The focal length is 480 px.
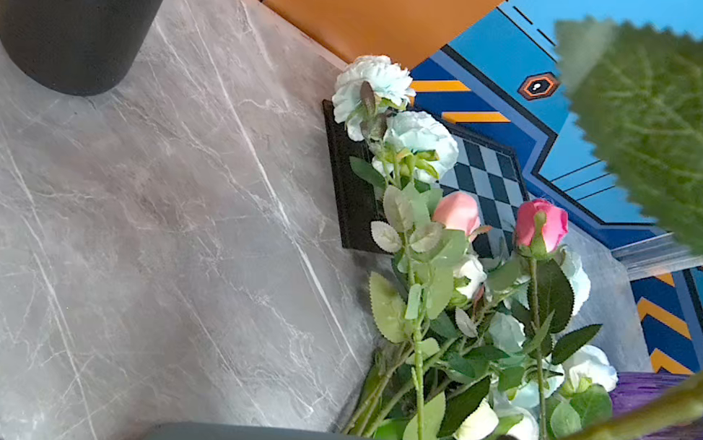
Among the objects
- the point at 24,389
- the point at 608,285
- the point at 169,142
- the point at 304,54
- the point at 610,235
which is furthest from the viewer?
the point at 610,235

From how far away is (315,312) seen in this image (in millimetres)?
428

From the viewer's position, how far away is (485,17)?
572mm

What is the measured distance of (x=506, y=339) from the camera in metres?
0.506

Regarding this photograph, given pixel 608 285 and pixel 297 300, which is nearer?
pixel 297 300

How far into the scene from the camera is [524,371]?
19.03 inches

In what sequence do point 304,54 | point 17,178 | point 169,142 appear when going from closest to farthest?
point 17,178 < point 169,142 < point 304,54

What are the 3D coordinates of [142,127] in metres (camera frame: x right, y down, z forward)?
(-0.167, -0.069, 0.359)

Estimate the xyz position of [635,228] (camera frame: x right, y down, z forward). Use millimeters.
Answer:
(461, 9, 934)

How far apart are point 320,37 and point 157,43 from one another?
0.783 ft

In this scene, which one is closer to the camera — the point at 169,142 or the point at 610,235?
the point at 169,142

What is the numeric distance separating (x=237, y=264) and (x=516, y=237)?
1.059 feet

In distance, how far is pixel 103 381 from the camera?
0.287 meters

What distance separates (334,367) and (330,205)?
143 millimetres

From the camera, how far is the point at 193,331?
1.120 feet

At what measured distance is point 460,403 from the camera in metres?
0.436

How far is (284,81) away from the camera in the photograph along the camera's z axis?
495 mm

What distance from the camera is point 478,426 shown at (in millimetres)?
444

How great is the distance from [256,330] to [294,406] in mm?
62

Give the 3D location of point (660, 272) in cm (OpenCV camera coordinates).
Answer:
(50.5, 7.7, 95.2)

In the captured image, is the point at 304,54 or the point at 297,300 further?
the point at 304,54

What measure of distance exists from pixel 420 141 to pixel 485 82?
246mm
